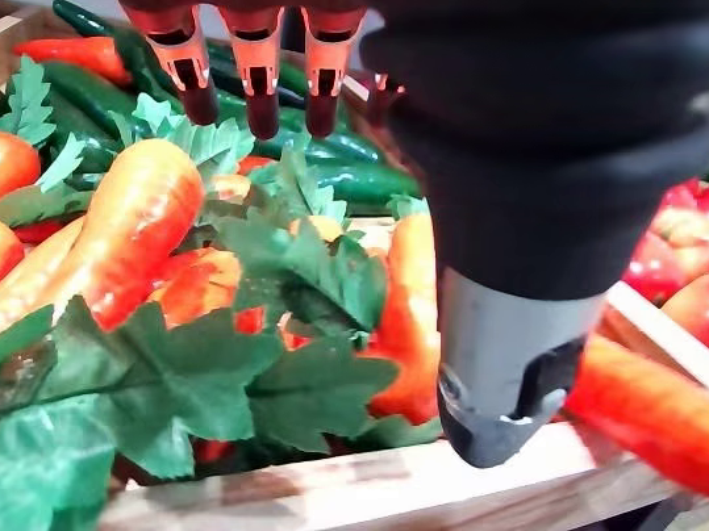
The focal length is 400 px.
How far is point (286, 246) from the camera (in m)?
0.12
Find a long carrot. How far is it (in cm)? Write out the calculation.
Pixel: (639, 402)
Opposite edges: (631, 449), (678, 375)
Size in the image = sqrt((678 - 631)^2 + (449 - 375)^2) = 88 px
True size: about 3.0 cm
Distance from the camera = focal length * true size / size in the image = 400 * 3.0 / 88 = 13.6 cm
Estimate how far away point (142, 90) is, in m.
0.41
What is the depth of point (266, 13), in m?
0.11
